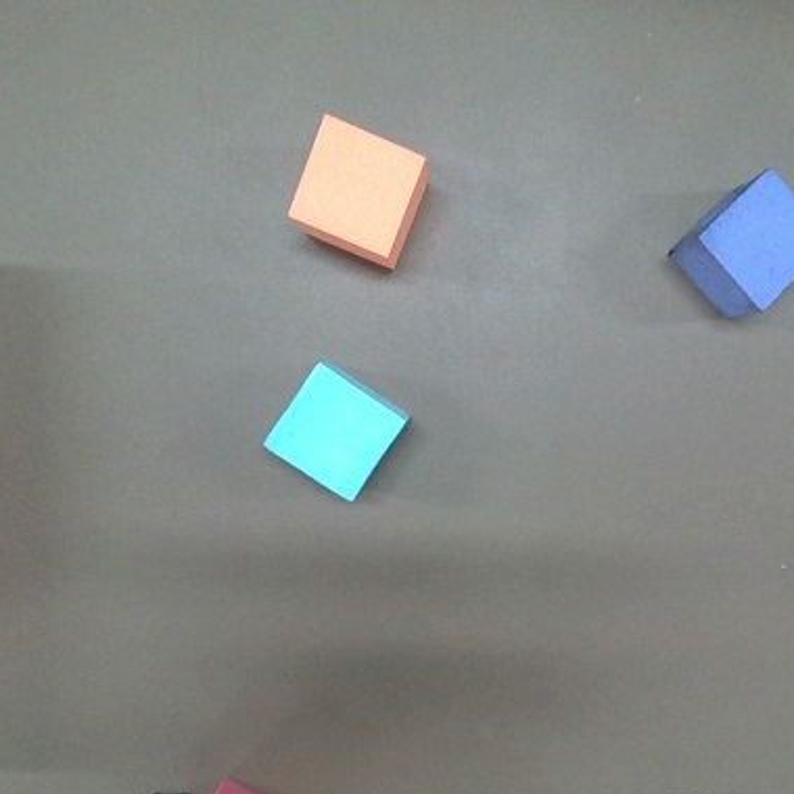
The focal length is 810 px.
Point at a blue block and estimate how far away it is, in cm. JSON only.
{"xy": [335, 433], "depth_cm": 47.1}
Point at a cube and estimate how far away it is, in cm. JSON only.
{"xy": [761, 239], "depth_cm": 46.7}
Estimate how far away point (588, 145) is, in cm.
51.3
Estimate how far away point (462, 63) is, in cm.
50.1
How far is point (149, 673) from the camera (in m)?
0.550
